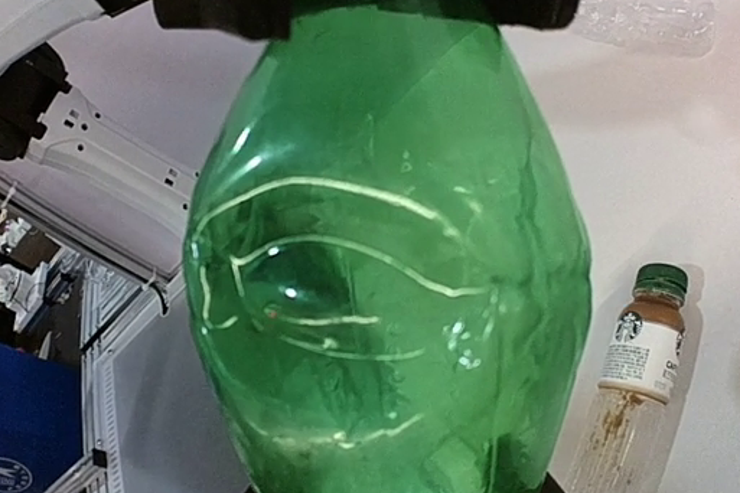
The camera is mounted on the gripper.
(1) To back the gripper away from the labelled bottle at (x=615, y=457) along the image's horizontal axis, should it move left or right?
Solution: left
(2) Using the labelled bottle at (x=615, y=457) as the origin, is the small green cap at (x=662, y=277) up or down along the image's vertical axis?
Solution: up
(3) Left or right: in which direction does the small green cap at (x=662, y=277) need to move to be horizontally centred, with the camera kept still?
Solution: left
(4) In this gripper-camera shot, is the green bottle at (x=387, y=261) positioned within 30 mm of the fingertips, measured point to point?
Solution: no
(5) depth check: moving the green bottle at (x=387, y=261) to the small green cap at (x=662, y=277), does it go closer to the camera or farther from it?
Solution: farther
